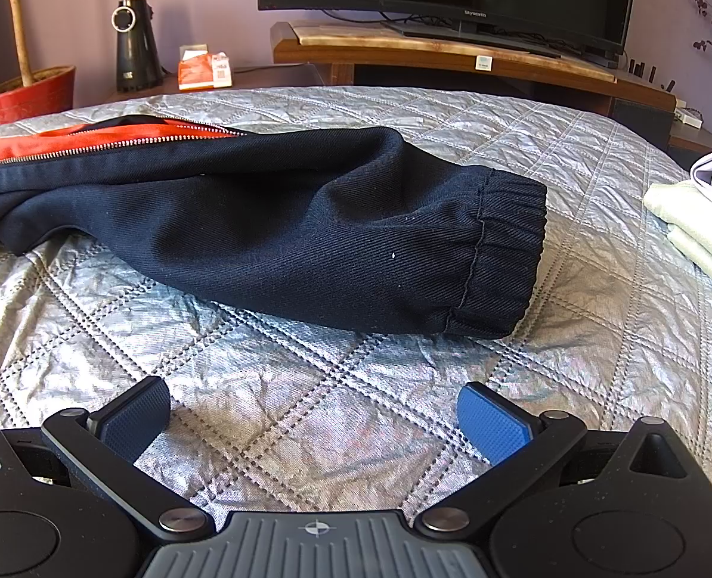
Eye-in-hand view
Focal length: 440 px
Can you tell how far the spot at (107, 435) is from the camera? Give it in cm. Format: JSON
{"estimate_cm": 8.3}
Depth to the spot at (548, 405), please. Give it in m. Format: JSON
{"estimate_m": 0.142}
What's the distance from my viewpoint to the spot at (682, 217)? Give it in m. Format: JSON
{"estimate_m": 0.228}
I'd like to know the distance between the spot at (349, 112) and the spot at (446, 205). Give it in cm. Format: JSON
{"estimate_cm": 24.1}
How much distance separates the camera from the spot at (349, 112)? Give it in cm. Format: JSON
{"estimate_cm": 35.7}
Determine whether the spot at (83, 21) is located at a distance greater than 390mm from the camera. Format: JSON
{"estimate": true}
